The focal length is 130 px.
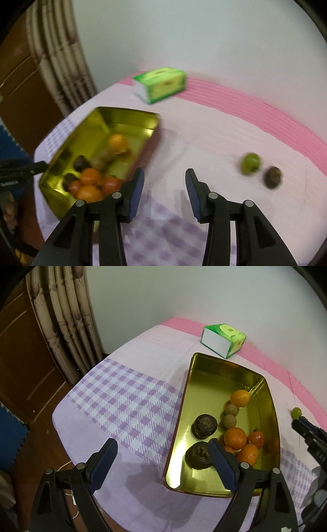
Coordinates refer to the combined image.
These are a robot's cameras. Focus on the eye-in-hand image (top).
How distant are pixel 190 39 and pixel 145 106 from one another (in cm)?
28.5

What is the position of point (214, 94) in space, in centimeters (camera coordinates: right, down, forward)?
(15.6, -13.7, 34.5)

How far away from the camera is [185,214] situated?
5.90 inches

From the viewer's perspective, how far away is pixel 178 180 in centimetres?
18.6

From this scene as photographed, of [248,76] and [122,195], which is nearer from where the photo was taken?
[122,195]

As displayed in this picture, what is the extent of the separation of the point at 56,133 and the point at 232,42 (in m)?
0.63

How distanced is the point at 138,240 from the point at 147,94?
1.030 ft

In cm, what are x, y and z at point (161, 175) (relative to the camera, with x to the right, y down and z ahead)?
(-0.4, 5.8, 19.6)

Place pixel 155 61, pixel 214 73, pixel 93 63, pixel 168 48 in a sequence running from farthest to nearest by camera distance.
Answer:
pixel 93 63, pixel 155 61, pixel 168 48, pixel 214 73

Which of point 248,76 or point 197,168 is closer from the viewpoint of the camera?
point 197,168

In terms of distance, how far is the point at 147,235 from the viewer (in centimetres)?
13.3

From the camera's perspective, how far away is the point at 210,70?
0.36 metres

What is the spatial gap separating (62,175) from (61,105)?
95.1 cm

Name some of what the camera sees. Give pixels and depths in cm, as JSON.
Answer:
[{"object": "green fruit", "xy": [250, 163], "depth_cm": 15.7}, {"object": "gold tray", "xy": [86, 131], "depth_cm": 25.7}]

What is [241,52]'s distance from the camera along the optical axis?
0.25 metres

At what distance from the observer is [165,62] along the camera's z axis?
1.478ft

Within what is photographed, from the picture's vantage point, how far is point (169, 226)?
140 millimetres

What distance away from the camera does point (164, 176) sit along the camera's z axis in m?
0.19
